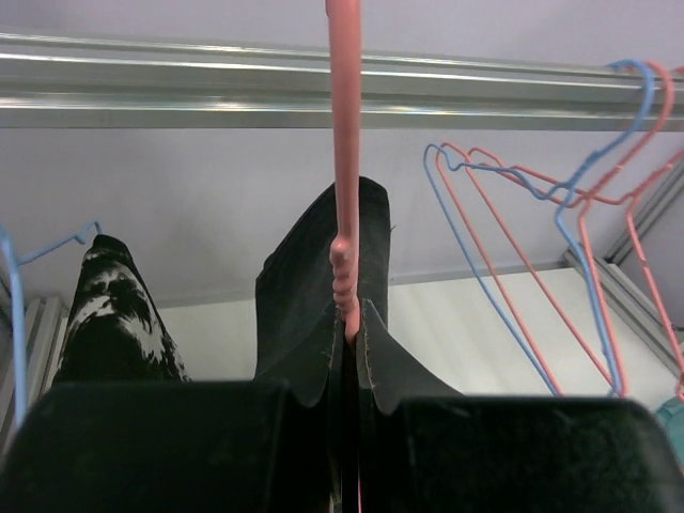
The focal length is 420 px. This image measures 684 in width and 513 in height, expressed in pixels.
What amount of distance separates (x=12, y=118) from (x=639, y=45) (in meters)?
0.743

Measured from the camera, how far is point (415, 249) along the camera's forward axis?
2.589 ft

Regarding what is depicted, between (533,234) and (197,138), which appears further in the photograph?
(533,234)

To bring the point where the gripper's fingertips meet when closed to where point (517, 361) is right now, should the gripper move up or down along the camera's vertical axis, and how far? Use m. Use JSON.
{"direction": "down", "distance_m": 0.159}

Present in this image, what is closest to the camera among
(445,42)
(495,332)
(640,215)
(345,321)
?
(345,321)

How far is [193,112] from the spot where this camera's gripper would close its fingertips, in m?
0.114

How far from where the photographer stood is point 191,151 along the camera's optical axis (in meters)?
0.537

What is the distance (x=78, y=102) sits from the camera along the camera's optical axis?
171 mm

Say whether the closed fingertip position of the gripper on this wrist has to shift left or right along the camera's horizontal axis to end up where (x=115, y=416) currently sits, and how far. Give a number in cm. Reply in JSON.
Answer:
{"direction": "left", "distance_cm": 1.9}

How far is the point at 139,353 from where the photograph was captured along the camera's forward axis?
13.17 inches

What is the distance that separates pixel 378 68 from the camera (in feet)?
0.651

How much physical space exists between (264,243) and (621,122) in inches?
20.54

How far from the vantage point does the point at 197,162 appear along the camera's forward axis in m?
0.549

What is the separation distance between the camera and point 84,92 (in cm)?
17.1

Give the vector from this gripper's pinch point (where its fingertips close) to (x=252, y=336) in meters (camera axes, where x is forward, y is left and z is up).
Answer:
(0.519, 0.153, -0.107)

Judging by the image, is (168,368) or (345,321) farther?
(168,368)

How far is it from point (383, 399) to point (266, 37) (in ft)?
1.561

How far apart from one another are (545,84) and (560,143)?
0.542 m

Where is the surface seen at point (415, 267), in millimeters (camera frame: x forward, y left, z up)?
(828, -134, -21)

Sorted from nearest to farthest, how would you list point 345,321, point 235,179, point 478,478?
point 478,478 → point 345,321 → point 235,179

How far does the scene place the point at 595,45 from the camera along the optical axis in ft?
1.884

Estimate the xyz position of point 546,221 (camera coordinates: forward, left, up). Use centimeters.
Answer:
(84.2, -40.4, 7.2)

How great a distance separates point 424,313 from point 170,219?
452mm

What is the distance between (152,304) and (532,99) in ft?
1.235

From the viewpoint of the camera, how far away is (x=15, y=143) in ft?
1.548

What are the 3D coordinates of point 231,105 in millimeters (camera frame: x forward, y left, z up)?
(189, 53, 69)
